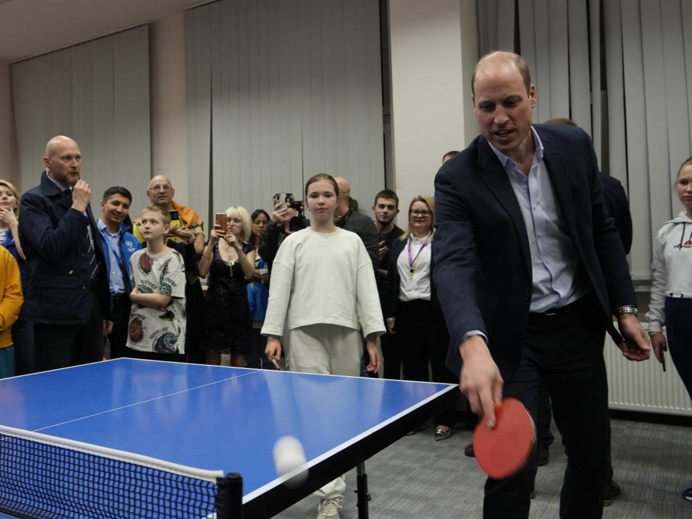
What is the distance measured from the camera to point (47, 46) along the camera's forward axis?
7.71 meters

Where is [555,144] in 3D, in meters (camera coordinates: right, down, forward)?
(0.61, -0.34, 1.83)

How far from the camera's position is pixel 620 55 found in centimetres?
481

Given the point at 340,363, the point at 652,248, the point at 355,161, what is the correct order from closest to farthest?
1. the point at 340,363
2. the point at 652,248
3. the point at 355,161

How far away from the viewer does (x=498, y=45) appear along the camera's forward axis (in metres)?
5.23

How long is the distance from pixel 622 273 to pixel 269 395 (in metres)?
1.22

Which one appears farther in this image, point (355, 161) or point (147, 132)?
point (147, 132)

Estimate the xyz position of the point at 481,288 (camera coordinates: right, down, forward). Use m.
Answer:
(0.39, 0.08, 1.80)

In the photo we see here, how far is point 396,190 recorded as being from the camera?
211 inches

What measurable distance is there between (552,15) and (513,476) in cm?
442

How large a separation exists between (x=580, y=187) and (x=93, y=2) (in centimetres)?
627

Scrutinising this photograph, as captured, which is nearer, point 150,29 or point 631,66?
point 631,66

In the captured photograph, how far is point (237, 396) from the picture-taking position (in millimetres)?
2139

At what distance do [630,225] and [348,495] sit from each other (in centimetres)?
202

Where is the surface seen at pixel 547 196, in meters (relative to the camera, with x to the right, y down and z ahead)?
(0.58, -0.18, 1.81)

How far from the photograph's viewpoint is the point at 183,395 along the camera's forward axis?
7.13ft

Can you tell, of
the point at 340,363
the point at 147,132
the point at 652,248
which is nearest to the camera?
the point at 340,363

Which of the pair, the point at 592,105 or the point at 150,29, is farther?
the point at 150,29

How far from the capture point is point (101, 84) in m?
7.43

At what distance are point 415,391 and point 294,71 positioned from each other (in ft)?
15.5

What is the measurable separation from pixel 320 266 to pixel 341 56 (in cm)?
334

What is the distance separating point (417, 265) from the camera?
443cm

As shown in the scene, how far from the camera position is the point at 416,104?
17.0ft
